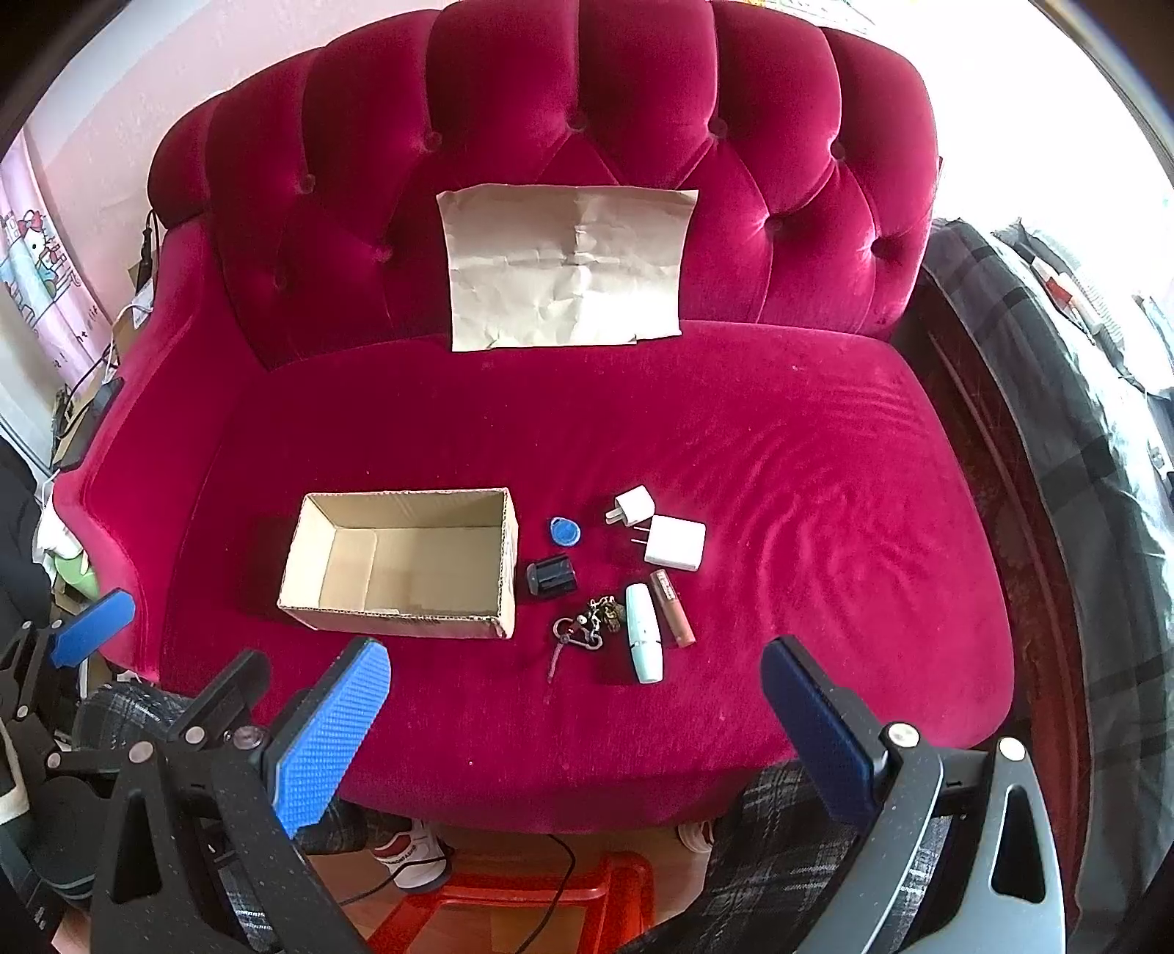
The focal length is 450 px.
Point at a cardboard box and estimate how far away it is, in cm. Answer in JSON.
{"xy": [393, 561], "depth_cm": 41.5}
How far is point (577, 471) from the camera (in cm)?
46.0
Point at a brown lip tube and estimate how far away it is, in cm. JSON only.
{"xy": [670, 604], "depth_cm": 38.1}
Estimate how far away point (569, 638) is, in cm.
37.9
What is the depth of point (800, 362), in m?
0.53
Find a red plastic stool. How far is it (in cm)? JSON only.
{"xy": [613, 892], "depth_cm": 44.5}
